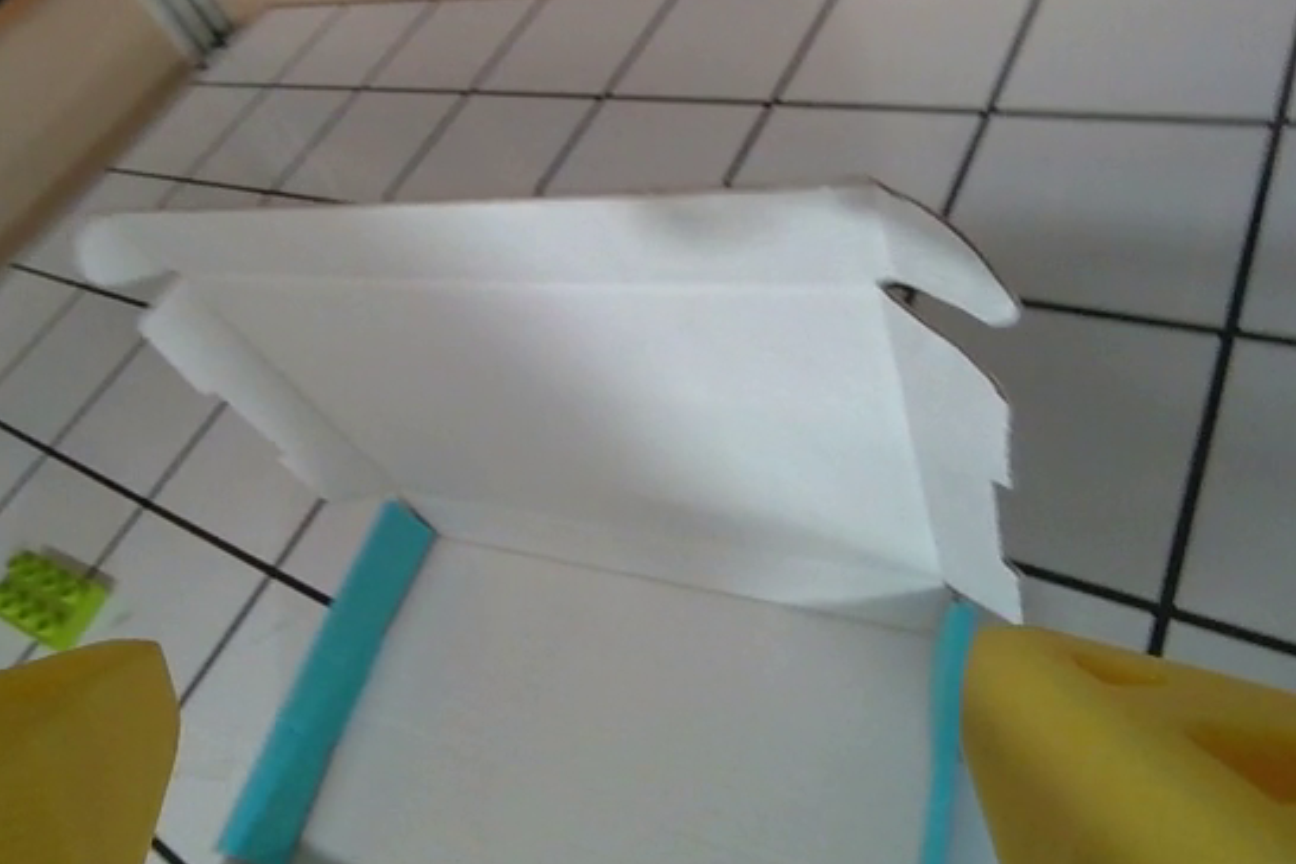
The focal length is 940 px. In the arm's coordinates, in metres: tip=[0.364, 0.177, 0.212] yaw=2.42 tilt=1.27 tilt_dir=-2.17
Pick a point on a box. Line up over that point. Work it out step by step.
Box: pixel (589, 354)
Going straight down, the gripper lands: below the image
Error right in the image ≈ -0.016 m
Error up in the image ≈ 0.109 m
Image right, in the arm's axes = (cos(yaw), sin(yaw)) = (cos(2.42), sin(2.42)) = (-0.751, 0.661)
Image up, in the arm's axes = (-sin(yaw), cos(yaw)) = (-0.661, -0.751)
Move = error right × image right + error up × image up = -0.016 × (-0.751, 0.661) + 0.109 × (-0.661, -0.751) = (-0.060, -0.092) m
Goal = tip + move = (0.364, 0.177) + (-0.060, -0.092) = (0.304, 0.085) m
Length of the move = √((-0.060)² + (-0.092)²) = 0.110 m
Already lined up (within 0.02 m)? 0.110 ≥ 0.02, so no
